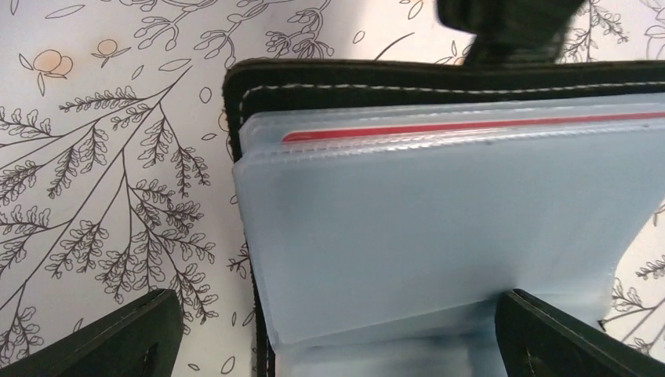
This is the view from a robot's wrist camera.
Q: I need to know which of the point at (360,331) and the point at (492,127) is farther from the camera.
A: The point at (360,331)
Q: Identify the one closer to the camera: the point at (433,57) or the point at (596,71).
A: The point at (596,71)
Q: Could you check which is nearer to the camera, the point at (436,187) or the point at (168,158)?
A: The point at (436,187)
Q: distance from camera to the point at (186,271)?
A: About 4.1 in
